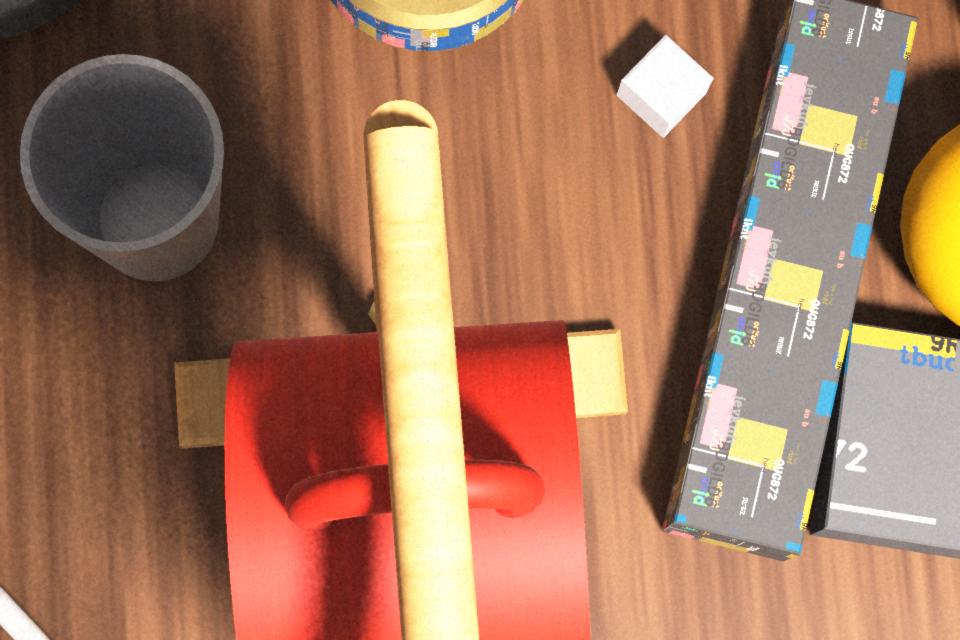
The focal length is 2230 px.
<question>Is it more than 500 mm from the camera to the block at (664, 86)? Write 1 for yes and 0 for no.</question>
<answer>1</answer>
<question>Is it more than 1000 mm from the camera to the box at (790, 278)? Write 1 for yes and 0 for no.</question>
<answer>0</answer>
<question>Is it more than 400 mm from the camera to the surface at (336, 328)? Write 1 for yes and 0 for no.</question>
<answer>1</answer>
